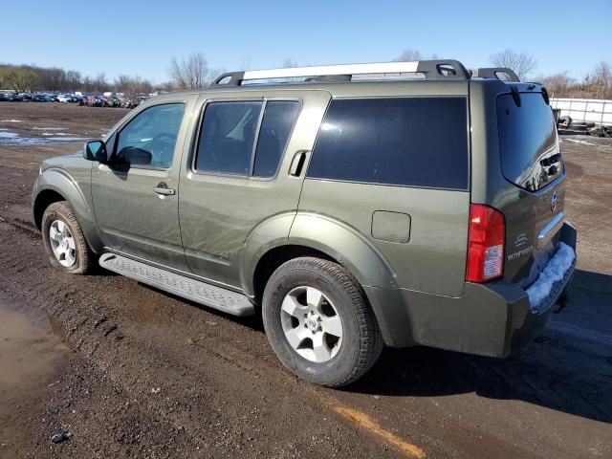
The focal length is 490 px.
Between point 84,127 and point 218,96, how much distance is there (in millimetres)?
27485

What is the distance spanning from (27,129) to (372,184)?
2687 centimetres

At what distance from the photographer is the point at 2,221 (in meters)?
7.11

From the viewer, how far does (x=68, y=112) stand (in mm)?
47562

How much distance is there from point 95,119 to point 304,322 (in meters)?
38.7

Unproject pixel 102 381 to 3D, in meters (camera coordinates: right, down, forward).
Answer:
(-1.32, 0.99, 3.21)

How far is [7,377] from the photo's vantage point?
128 inches

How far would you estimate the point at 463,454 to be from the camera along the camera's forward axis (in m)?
2.65

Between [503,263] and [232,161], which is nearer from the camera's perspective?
[503,263]

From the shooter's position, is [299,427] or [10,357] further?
[10,357]

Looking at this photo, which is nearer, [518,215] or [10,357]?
[518,215]

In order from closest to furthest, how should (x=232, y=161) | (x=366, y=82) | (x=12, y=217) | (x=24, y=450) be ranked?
(x=24, y=450), (x=366, y=82), (x=232, y=161), (x=12, y=217)

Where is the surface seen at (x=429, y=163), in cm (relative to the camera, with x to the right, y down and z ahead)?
(69, -37, 276)

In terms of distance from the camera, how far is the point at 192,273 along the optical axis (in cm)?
403

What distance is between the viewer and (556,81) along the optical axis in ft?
220

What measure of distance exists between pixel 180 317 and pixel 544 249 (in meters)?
2.88

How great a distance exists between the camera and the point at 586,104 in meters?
35.3

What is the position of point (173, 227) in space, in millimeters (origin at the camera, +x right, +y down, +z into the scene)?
(-1057, -19, 3941)

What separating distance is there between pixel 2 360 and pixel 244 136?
233cm

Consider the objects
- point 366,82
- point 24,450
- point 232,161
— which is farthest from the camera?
point 232,161

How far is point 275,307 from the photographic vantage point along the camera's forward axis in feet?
11.1

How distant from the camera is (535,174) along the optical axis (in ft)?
9.87

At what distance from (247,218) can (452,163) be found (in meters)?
1.45
